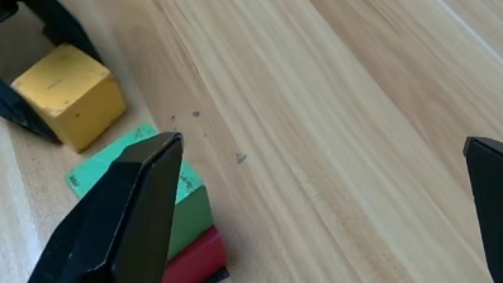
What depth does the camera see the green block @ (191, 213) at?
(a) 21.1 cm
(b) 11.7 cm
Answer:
a
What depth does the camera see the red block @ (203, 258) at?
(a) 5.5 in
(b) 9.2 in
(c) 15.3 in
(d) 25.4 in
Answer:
b
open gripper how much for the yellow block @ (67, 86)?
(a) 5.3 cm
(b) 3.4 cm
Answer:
a
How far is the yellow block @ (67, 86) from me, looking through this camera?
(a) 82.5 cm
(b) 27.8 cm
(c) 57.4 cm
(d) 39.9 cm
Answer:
b
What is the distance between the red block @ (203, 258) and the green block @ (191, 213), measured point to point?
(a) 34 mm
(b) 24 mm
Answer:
a
